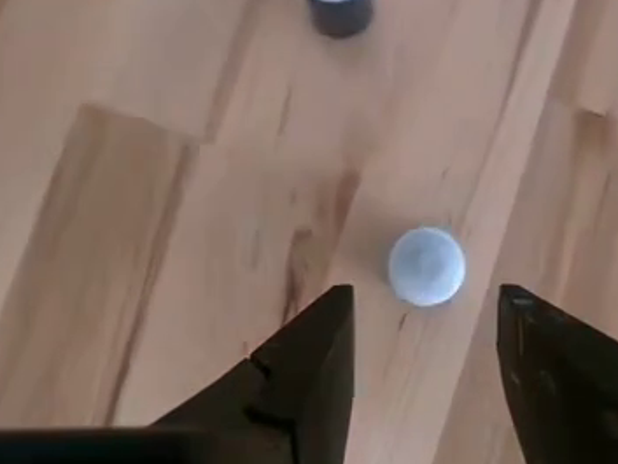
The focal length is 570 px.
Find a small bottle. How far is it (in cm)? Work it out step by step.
Position in the image: (424, 265)
Edges: (427, 226), (427, 307)
Apparent span = 307 - 226 = 81 px
Real span ~ 1.9 cm
Distance = focal length * real span / apparent span = 570 * 1.9 / 81 = 13.4 cm
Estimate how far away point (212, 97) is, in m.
0.170
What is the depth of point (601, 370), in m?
0.070
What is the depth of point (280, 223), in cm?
16.5
